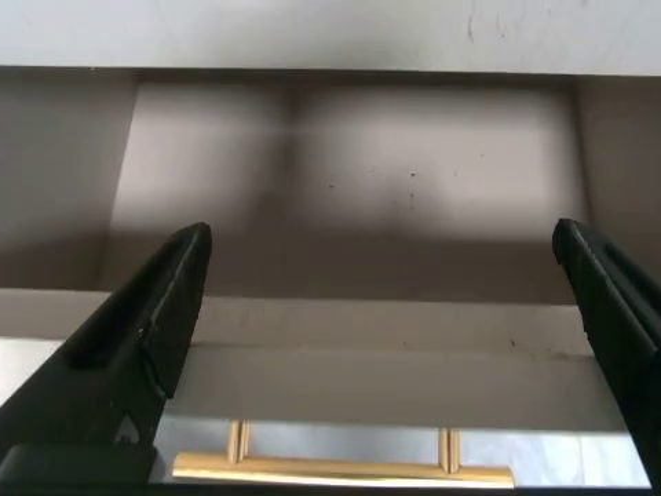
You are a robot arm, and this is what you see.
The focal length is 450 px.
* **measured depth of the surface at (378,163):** 33.2 centimetres
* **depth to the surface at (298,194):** 33.1 centimetres
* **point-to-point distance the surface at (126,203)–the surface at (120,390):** 29.2 centimetres
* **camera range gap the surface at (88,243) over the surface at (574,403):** 20.2 centimetres
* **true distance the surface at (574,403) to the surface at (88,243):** 31.0 centimetres
